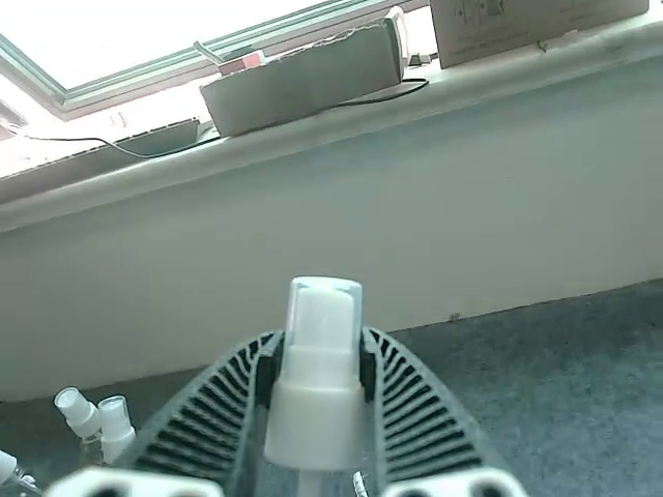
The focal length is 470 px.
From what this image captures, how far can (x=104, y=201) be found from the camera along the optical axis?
0.469 metres

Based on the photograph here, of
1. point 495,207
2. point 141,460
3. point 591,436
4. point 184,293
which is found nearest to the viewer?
point 141,460

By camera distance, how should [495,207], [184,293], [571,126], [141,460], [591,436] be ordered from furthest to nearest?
[184,293]
[495,207]
[571,126]
[591,436]
[141,460]

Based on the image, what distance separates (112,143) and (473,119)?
1.127 ft

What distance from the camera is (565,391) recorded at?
1.294ft

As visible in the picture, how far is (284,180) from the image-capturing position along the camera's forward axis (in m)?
0.460

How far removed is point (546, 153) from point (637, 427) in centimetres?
23.6

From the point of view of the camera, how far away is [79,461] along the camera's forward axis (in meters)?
0.500

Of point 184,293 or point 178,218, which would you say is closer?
point 178,218

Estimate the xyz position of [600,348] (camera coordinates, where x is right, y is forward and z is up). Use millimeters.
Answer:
(232, 423, -90)

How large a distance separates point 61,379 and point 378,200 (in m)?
0.489

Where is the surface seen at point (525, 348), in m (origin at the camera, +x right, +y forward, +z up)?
(0.175, 0.450, -0.096)

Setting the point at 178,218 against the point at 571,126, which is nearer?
the point at 571,126

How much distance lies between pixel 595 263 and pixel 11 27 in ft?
3.144

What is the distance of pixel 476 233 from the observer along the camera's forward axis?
1.544 feet

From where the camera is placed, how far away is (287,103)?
1.326 feet

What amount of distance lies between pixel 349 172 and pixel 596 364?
0.919 feet

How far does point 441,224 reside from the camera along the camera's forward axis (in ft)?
1.538

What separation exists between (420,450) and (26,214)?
52.9cm

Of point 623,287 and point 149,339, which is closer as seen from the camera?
point 623,287

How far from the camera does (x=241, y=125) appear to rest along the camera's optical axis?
0.422 metres

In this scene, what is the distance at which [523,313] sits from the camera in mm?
495

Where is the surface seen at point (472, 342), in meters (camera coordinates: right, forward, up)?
(0.133, 0.479, -0.096)
